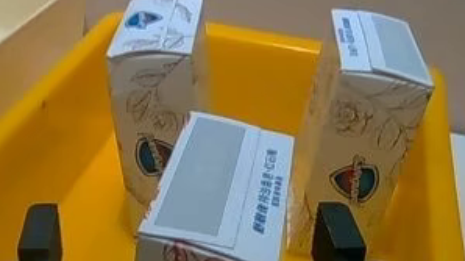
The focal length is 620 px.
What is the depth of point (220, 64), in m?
0.343
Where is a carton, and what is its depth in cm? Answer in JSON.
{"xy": [208, 249], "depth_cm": 14.9}
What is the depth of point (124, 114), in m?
0.251
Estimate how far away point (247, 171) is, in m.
0.175
